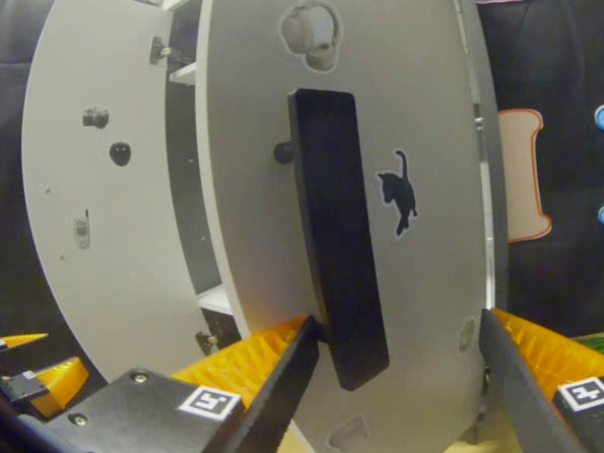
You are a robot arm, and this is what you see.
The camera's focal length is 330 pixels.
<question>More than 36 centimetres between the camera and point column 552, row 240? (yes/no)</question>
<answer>yes</answer>
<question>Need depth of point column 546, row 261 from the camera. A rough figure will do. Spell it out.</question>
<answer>fifty-five centimetres</answer>
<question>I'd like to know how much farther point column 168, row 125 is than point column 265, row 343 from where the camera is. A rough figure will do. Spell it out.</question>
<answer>thirty-nine centimetres</answer>
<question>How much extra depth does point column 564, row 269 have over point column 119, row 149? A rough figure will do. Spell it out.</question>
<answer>ten centimetres</answer>
